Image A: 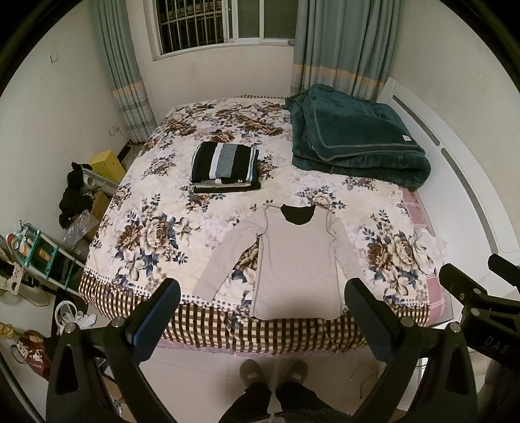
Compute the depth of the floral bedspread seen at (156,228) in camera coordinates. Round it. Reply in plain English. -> Maybe 33 inches.
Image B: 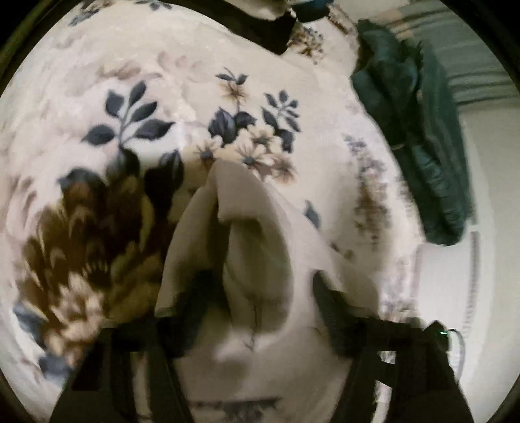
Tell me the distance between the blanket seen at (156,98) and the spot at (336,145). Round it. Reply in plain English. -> Estimated: 10 inches.
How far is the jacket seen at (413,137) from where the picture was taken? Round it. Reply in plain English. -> I'd estimate 14 inches.
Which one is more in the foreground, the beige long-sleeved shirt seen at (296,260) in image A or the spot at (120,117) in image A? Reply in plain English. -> I'd say the beige long-sleeved shirt seen at (296,260) in image A.
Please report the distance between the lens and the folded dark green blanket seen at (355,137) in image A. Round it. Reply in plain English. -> 34 inches, roughly.
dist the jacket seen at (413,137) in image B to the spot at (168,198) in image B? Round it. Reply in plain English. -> I get 21 inches.
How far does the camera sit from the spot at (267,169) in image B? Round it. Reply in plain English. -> The camera is 7 inches from the spot at (267,169) in image B.
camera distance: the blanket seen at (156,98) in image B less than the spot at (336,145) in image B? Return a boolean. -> true
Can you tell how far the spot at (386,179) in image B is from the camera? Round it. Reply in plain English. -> Depth: 16 inches.
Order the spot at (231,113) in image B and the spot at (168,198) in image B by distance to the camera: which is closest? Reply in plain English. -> The spot at (168,198) in image B, I think.
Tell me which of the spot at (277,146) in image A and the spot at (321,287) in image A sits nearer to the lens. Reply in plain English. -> The spot at (321,287) in image A is closest.
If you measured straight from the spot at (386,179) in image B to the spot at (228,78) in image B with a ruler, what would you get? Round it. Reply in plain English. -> 17 inches
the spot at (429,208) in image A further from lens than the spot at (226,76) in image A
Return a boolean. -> false
